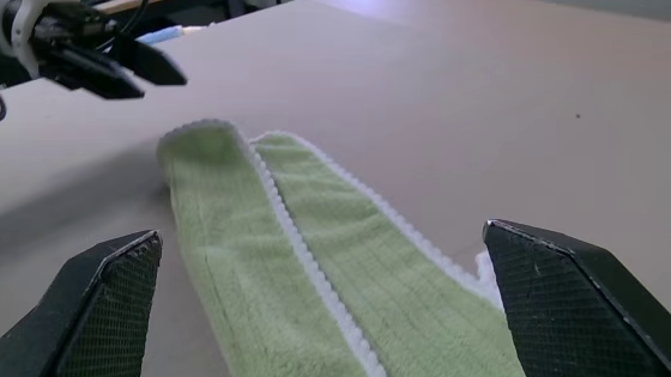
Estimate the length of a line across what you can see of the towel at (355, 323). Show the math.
True size: about 14.0 cm
Endpoints: (231, 370), (477, 279)
Apparent size = sqrt((477 - 231)^2 + (370 - 279)^2) = 262 px
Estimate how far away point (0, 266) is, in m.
0.328
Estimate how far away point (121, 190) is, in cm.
38.3
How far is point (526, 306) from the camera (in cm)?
8.5
